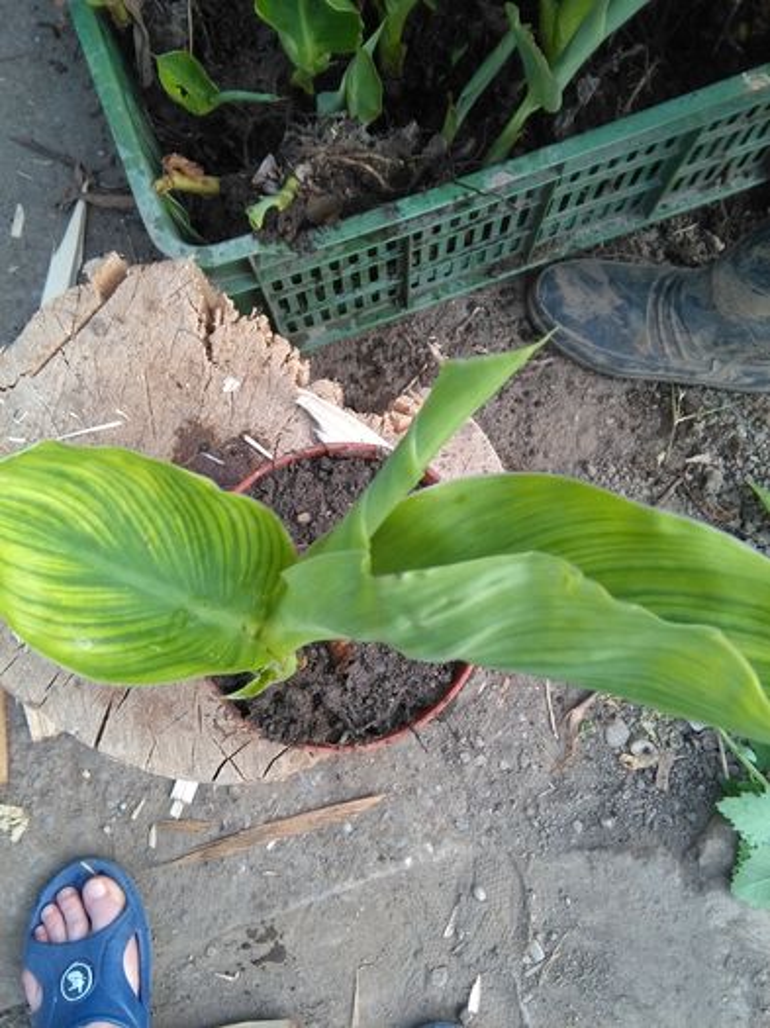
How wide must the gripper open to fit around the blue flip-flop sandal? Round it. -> The span of the blue flip-flop sandal from edge to edge is 10 cm.
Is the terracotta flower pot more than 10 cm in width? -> Yes.
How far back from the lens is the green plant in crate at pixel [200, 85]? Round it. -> The green plant in crate at pixel [200, 85] lies at roughly 93 cm from the camera.
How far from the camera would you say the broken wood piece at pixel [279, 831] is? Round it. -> Seen from the camera, the broken wood piece at pixel [279, 831] lies at a depth of 117 cm.
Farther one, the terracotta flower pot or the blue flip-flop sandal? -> Of the terracotta flower pot and the blue flip-flop sandal, the camera is farther from the blue flip-flop sandal.
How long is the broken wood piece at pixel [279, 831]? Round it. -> Lengthwise, the broken wood piece at pixel [279, 831] comes in at around 19 cm.
